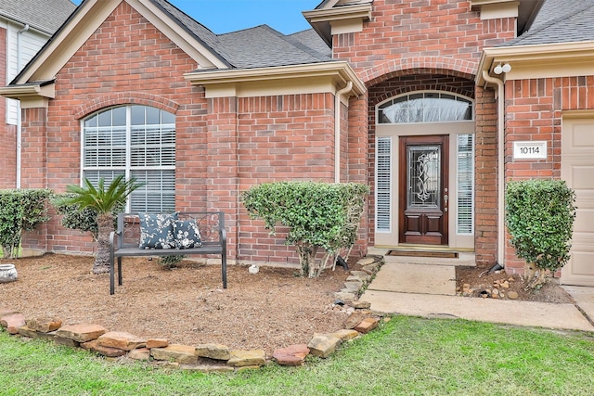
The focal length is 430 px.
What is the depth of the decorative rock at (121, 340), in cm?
348.2
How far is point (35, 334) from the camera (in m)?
3.832
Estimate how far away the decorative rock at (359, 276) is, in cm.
603.9
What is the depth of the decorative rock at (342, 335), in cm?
377.0
